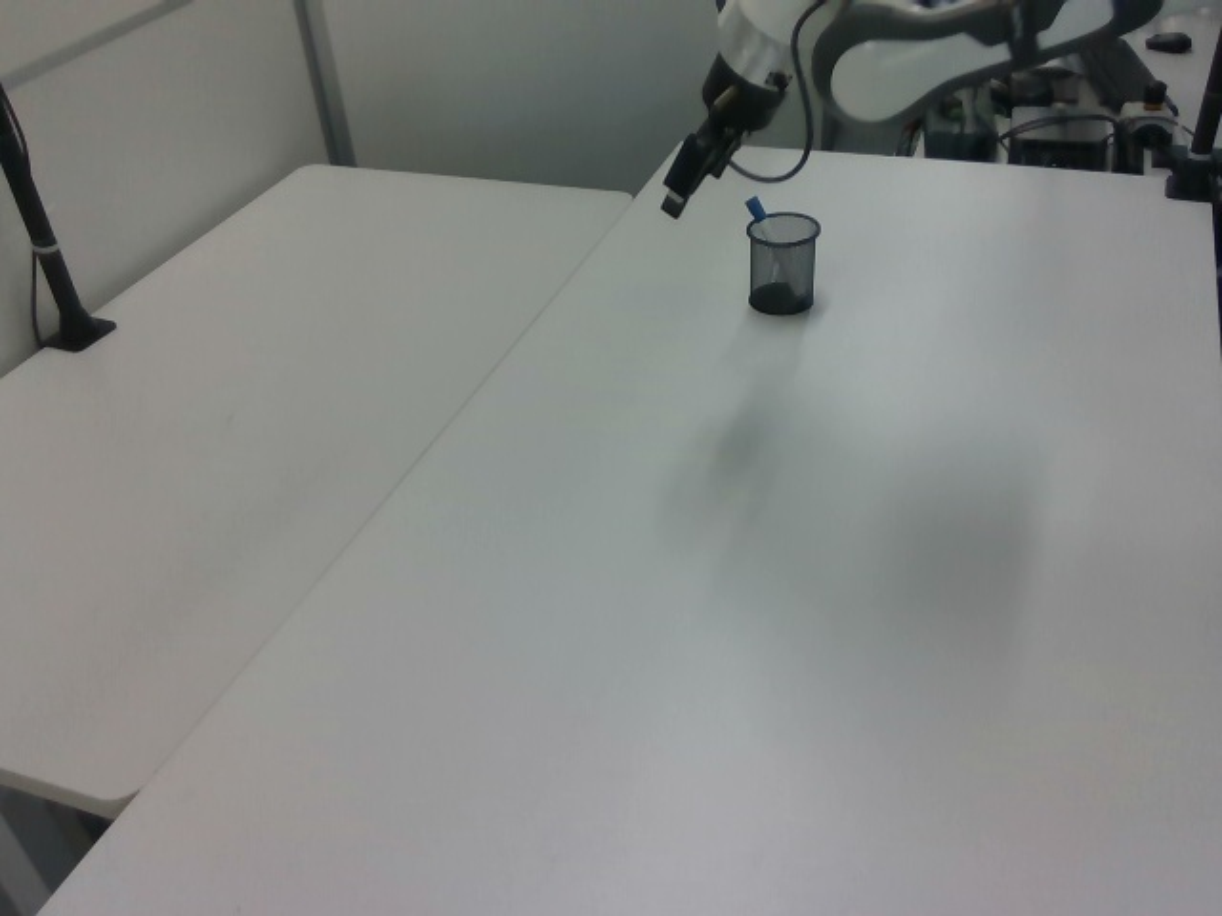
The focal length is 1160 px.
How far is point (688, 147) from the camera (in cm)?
109.2
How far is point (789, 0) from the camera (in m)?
0.979
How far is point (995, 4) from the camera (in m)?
0.863
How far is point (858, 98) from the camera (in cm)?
92.4
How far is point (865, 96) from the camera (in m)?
0.920
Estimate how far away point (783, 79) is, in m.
1.040
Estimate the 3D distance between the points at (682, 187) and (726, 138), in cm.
6.4
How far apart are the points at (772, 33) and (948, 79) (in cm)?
17.4
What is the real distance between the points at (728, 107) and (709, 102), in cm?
2.2
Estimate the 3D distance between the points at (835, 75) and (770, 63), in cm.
11.9
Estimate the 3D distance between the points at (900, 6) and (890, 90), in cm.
6.7
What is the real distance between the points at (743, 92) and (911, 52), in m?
0.202
